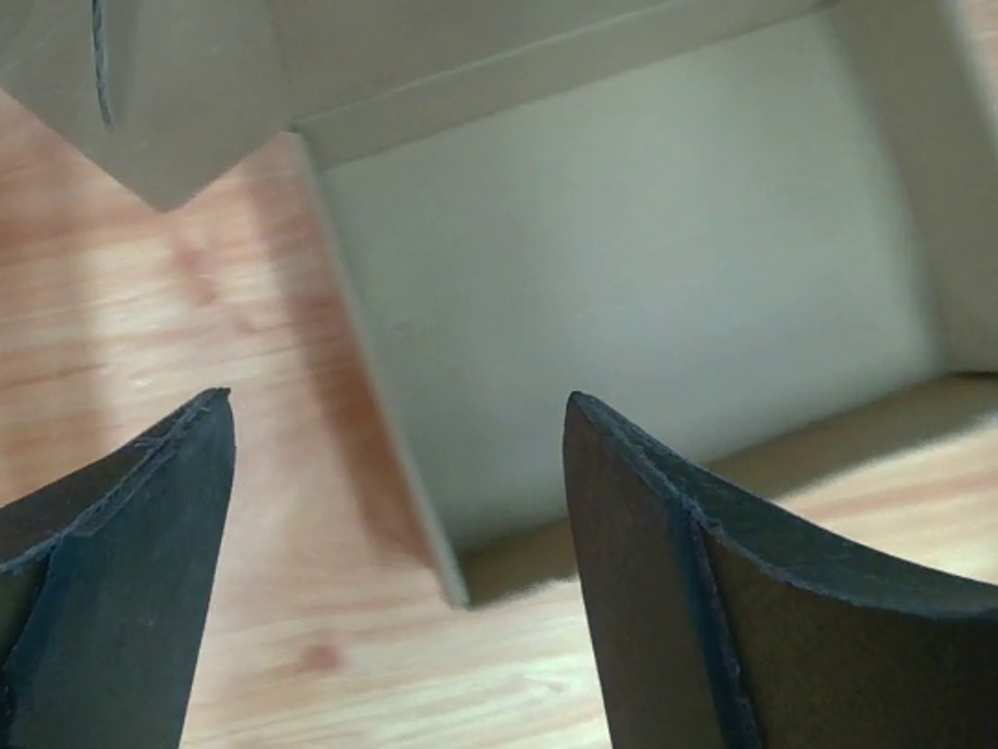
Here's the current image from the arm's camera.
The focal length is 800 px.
[request] Side offset from my fingertips to the box at pixel (617,74)? I need it in millimetres. No need to be exact.
[reply] 99 millimetres to the right
[request] How far is the box at pixel (617,74) beyond where the jaws currently end, along the gripper axis? I need it in millimetres. No need to be exact.
[reply] approximately 238 millimetres
